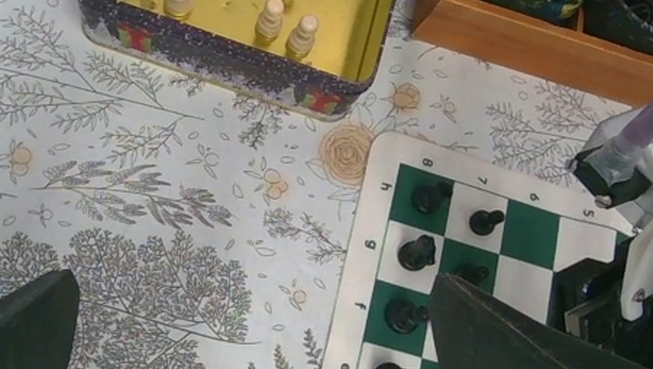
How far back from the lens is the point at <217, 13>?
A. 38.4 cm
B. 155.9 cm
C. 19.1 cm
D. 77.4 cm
A.
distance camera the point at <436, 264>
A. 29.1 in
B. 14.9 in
B.
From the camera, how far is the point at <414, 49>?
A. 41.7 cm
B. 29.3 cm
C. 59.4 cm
A.
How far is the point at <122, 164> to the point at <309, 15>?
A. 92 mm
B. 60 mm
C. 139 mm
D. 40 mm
C.
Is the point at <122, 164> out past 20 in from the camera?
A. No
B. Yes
A.
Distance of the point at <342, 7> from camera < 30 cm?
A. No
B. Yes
A.
